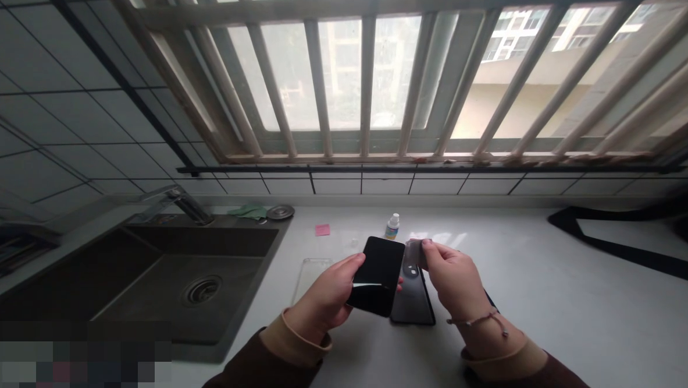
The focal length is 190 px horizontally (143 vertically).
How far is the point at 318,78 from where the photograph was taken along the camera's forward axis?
38.8 centimetres

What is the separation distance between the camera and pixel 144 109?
445 millimetres

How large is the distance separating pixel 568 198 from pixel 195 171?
111.1 centimetres

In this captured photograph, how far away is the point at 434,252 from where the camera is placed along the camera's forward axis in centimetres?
31.4

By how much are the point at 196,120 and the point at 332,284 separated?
22.24 inches

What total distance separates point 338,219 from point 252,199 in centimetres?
30.5

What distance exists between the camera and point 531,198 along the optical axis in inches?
21.98

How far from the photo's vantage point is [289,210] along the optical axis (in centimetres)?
61.1

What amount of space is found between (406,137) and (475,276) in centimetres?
40.8

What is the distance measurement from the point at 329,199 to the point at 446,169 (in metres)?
0.365

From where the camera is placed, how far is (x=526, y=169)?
49.7 cm

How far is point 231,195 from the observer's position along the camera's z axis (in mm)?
623

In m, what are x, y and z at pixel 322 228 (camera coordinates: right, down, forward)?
(-0.062, 0.133, 0.537)

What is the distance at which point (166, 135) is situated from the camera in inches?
19.01

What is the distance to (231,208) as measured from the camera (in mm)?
614

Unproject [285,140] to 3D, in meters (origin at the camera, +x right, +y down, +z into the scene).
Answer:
(-0.154, -0.187, 0.495)

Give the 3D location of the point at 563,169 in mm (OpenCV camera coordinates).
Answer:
(582, -87, 488)

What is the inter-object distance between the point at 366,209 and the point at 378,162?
0.669 feet
